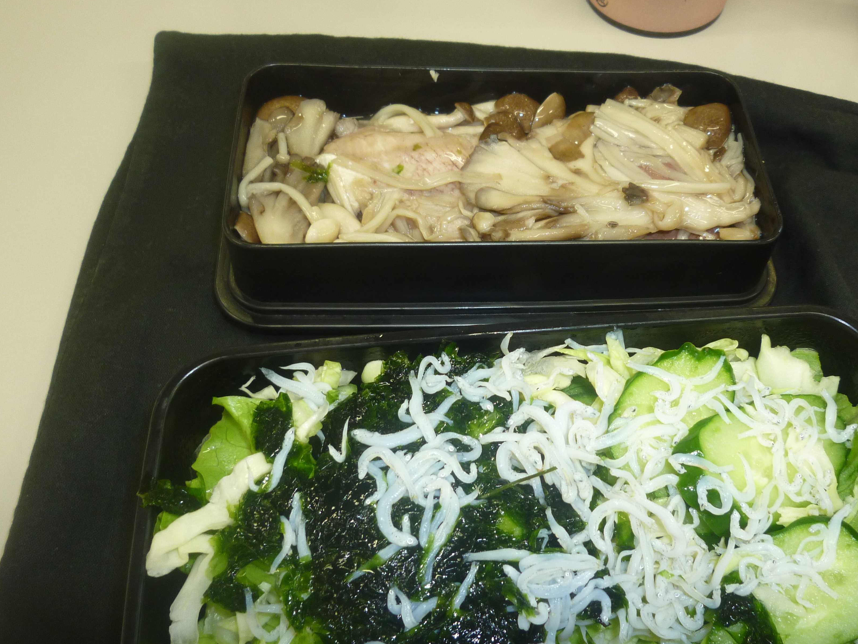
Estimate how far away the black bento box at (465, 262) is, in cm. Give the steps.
Edges: (224, 199), (775, 199)
Real span ≈ 18.2 cm
Span in the image = 775 − 224 = 551 px
Focal length ≈ 770 px
Distance from the camera = focal length × real span ÷ span in the image = 770 × 18.2 ÷ 551 = 25.4 cm
